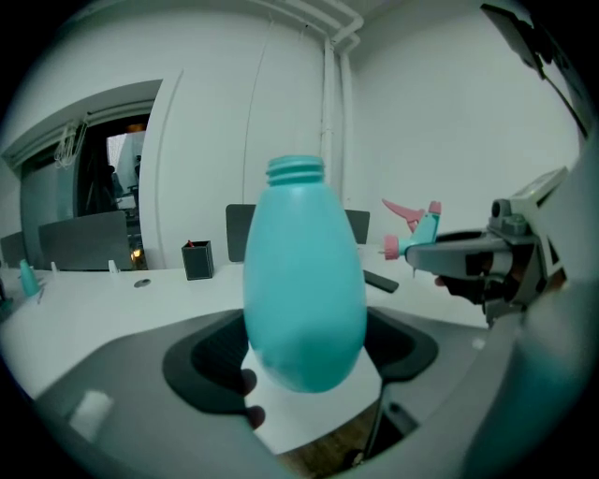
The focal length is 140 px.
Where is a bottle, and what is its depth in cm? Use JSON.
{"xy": [304, 290], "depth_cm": 5.3}
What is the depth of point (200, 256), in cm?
39.4
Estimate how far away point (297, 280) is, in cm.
5.3
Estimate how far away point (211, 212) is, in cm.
64.7
